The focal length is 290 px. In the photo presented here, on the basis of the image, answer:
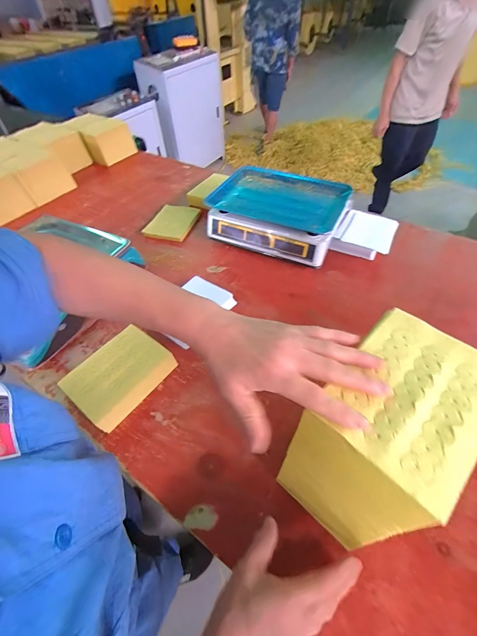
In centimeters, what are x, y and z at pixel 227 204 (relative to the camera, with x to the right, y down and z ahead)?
(-2.7, -28.8, 73.0)

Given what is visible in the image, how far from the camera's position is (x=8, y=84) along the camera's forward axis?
1.702 metres

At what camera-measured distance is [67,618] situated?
19.1cm

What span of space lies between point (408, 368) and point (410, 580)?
0.278 metres

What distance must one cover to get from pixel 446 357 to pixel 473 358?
2.5 cm

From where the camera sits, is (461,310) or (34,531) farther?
(461,310)

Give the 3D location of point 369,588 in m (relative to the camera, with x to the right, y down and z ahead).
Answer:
(0.154, 0.320, 0.339)

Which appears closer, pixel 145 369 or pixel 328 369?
pixel 328 369

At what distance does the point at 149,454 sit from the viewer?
0.450 metres

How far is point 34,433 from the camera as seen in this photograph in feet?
0.751

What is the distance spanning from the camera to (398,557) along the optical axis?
0.359 metres

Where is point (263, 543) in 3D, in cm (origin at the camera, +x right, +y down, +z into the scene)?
(2.8, 25.2, 32.1)

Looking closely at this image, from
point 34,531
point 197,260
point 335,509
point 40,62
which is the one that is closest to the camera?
point 34,531

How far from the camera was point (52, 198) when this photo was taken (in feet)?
3.018

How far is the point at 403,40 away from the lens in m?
1.528

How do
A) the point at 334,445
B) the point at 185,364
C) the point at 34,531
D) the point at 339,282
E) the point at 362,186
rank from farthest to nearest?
the point at 362,186
the point at 339,282
the point at 185,364
the point at 334,445
the point at 34,531

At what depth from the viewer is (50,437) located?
0.239 meters

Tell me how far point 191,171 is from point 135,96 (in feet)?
4.261

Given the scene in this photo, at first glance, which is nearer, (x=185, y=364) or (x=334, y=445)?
(x=334, y=445)

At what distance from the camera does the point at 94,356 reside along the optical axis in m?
0.511

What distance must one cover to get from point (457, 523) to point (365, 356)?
1.019ft

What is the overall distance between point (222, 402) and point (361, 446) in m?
0.303

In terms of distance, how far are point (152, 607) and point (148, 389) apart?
37.6cm
